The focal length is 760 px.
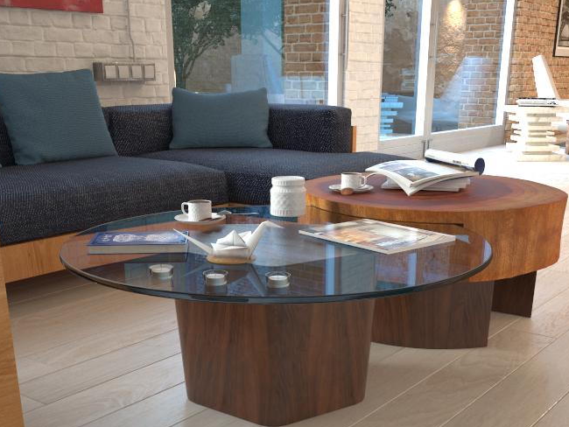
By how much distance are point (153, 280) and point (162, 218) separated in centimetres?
72

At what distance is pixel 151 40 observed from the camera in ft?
15.9

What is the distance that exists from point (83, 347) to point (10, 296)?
730 mm

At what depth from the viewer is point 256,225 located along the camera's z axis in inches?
85.4

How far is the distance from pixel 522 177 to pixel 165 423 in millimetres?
5228

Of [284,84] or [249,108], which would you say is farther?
[284,84]

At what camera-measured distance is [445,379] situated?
2107mm

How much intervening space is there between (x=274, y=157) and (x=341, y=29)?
9.71 feet

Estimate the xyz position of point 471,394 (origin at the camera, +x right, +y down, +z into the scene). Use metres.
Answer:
(0.50, 0.48, 2.00)

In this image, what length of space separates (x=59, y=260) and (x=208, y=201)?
3.08 feet

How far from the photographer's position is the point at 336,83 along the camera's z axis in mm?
6523

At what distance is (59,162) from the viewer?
3.57 metres

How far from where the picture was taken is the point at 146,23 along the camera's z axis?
4.79 meters

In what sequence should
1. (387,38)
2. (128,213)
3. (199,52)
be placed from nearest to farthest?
(128,213), (199,52), (387,38)

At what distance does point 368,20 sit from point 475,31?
2.33 metres

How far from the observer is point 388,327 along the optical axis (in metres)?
2.39

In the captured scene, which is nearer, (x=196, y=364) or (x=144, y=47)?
(x=196, y=364)

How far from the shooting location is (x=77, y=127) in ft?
12.0

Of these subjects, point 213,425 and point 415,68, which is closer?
point 213,425

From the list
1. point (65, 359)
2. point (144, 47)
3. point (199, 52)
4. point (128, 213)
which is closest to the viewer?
point (65, 359)

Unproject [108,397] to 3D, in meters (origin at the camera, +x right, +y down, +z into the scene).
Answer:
(-0.47, 0.49, 1.98)

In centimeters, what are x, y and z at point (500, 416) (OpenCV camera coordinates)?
(54, 51, 186)

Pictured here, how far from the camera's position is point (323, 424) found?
1.82 meters
